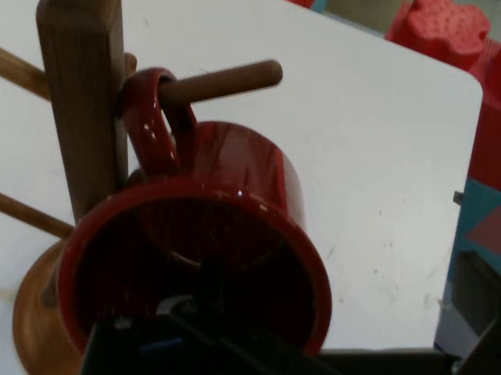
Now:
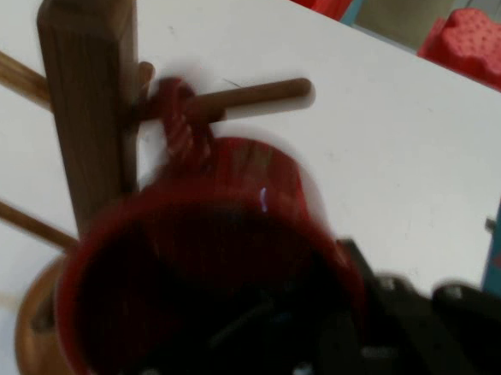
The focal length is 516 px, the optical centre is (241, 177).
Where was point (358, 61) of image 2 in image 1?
[329, 47]
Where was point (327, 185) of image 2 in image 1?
[304, 167]
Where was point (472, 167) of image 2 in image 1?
[440, 143]
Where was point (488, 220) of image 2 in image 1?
[456, 193]
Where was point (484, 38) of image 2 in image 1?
[447, 20]
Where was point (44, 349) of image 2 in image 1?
[42, 336]
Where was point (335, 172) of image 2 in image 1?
[312, 154]
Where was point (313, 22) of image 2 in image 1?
[283, 11]
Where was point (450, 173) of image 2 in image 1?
[419, 150]
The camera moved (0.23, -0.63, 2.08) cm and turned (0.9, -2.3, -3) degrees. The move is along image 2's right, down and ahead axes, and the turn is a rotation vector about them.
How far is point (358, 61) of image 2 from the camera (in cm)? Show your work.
Same point in image 1: (329, 47)
Lens distortion: small
With the camera's turn undone = (329, 47) rotated by (-0.9, 2.3, 3) degrees = (357, 60)
Parallax in x = 357 - 358 = -1 px, too small to triangulate
Estimated depth ≈ 61.3 cm
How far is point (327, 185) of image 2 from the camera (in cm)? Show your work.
Same point in image 1: (304, 167)
Lens distortion: small
With the camera's turn undone = (304, 167) rotated by (-0.9, 2.3, 3) degrees = (325, 179)
Parallax in y = 179 - 185 = -6 px, too small to triangulate
Estimated depth ≈ 51.1 cm
